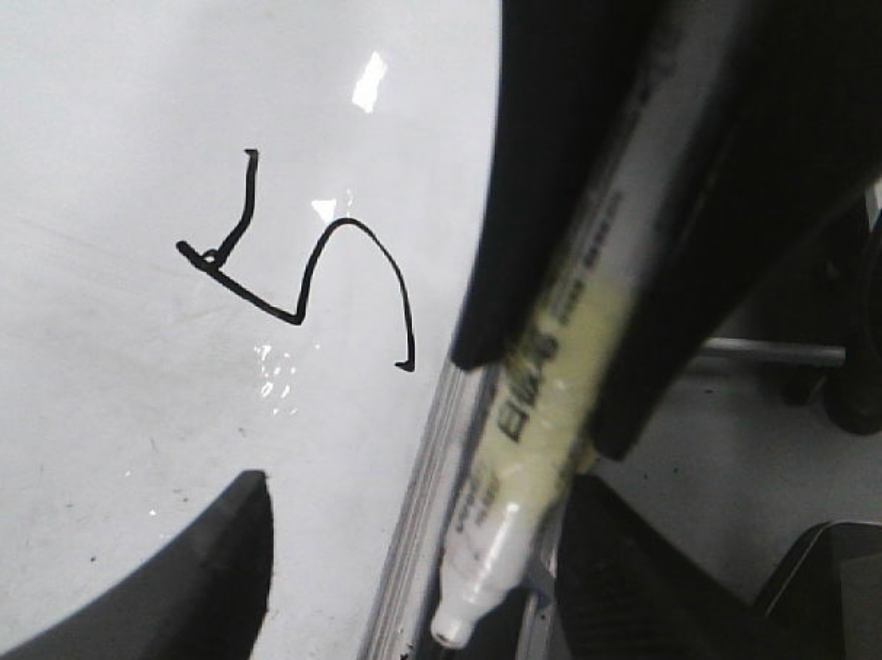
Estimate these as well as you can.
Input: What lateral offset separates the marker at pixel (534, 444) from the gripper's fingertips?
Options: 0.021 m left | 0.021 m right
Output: 0.021 m right
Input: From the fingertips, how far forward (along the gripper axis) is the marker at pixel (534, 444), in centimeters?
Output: 1.0 cm
